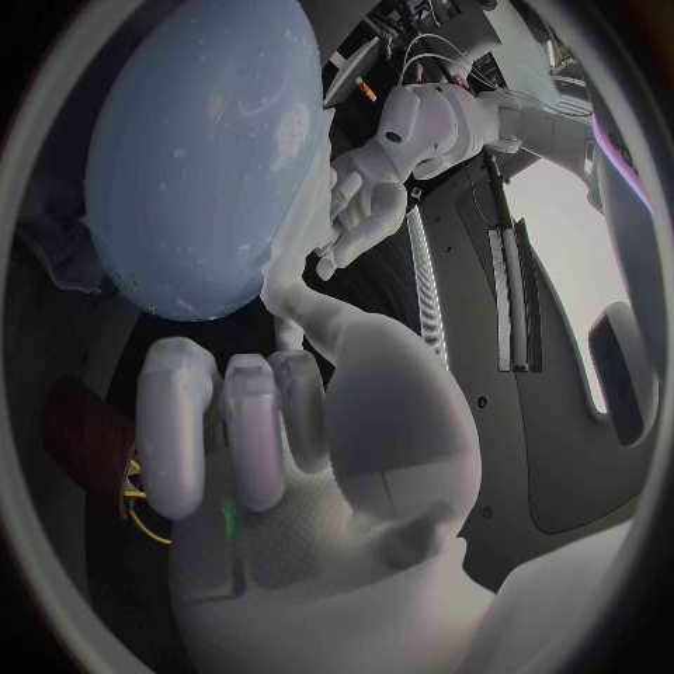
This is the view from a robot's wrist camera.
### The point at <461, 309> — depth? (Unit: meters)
Approximately 1.50 m

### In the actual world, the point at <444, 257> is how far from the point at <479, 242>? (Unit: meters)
Approximately 0.42 m

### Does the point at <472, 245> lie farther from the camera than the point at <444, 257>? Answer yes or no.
No

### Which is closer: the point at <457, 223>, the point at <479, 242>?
The point at <479, 242>

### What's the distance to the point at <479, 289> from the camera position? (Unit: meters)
Approximately 1.40 m

